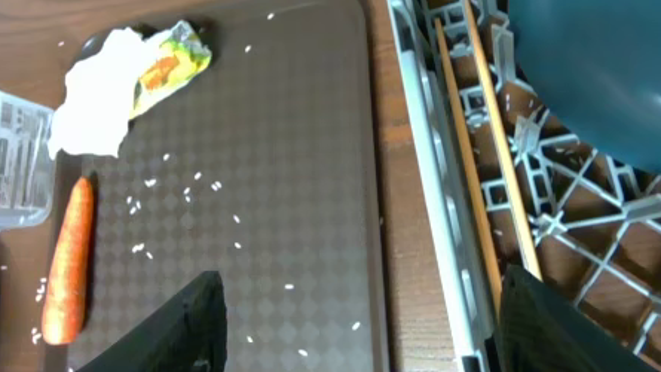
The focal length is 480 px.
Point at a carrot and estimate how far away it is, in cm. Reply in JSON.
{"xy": [64, 307], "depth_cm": 38.9}
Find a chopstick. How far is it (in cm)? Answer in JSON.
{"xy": [520, 217], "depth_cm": 30.5}
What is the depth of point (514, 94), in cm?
33.7
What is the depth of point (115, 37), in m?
0.427
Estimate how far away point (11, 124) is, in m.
0.412
